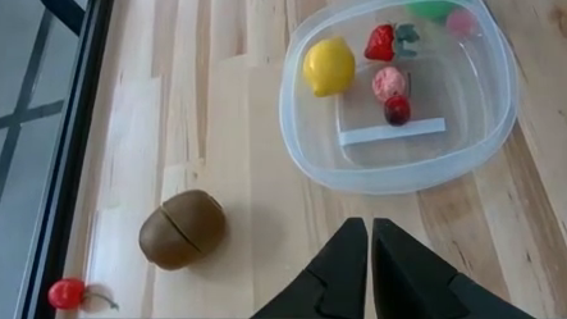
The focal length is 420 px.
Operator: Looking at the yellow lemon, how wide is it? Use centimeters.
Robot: My estimate is 4.5 cm.
